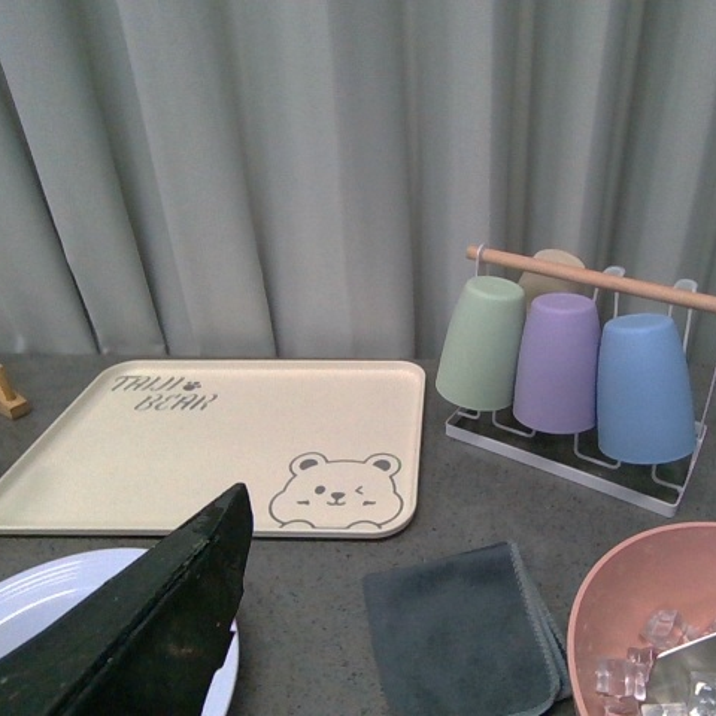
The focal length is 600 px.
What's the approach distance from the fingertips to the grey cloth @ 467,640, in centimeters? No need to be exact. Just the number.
17

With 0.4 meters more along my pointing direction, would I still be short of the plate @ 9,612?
No.

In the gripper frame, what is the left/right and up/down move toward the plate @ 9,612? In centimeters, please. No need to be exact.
left: 30, down: 28

